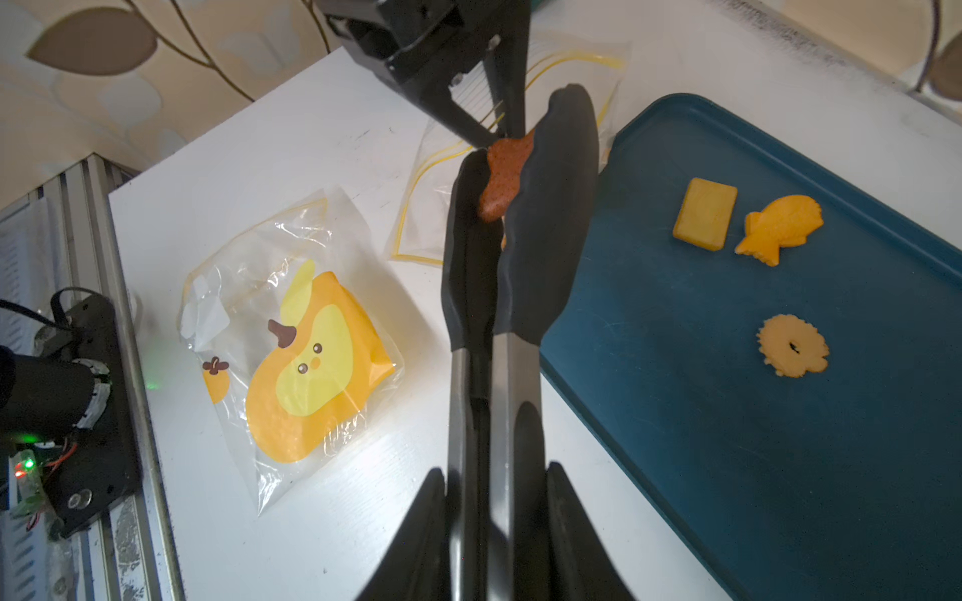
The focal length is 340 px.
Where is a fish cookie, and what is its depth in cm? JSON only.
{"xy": [780, 226], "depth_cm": 25.0}
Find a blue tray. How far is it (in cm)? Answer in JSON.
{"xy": [729, 442], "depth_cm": 22.4}
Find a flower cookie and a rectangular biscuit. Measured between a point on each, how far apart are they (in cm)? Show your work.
Flower cookie: pixel (794, 345), depth ≈ 23.5 cm
Rectangular biscuit: pixel (704, 219), depth ≈ 26.6 cm
Gap in the image plane ≈ 9.9 cm
Depth gap = 26.6 - 23.5 = 3.1 cm
Total distance = √(gap in the image plane² + depth gap²) = √(9.9² + 3.1²) = 10.4 cm
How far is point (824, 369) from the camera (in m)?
0.229
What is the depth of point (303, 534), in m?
0.250
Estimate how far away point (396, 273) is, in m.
0.310
